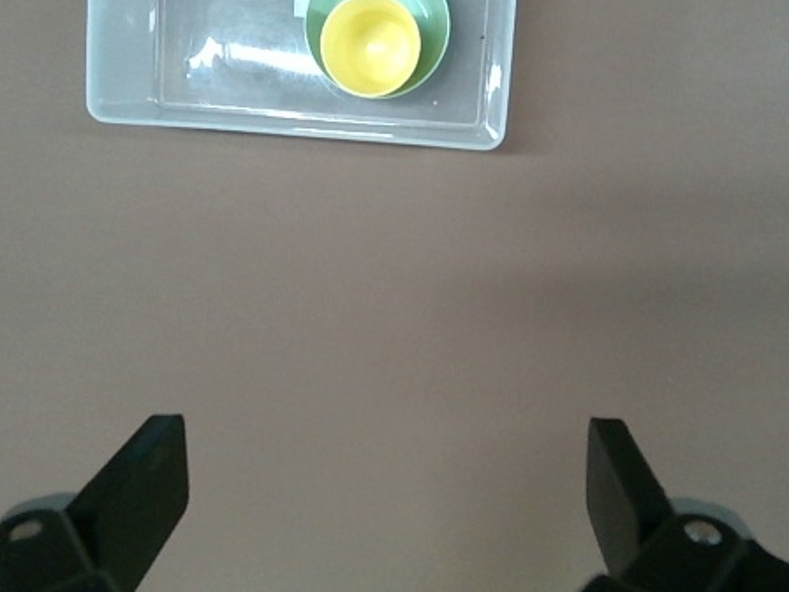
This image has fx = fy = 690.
**Question:** Identify whether the cup at (374, 48) is left or right of the gripper in the image.
**Answer:** left

**Question:** The cup at (374, 48) — how far ahead of the fingertips along the approach axis?
**Answer:** 39.4 cm

